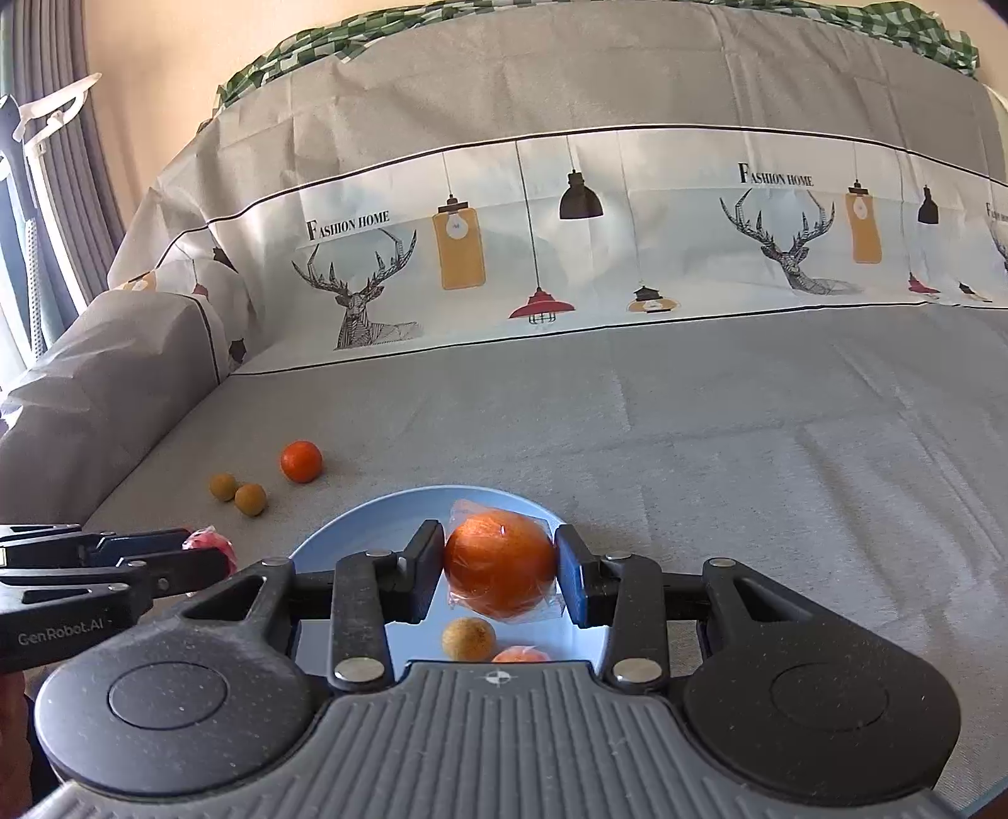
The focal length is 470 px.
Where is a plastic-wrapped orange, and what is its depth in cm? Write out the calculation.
Location: (498, 555)
Edge pixels: (464, 603), (535, 521)
Apparent size = √((535 − 464)² + (603 − 521)²) = 108 px
Real size ≈ 3.0 cm
Depth = focal length × real size / apparent size = 470 × 3.0 / 108 = 13.1 cm
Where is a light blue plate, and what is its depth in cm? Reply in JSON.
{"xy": [386, 521], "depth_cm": 30.2}
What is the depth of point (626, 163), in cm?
53.3
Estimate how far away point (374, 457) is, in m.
0.40
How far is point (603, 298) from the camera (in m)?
0.56
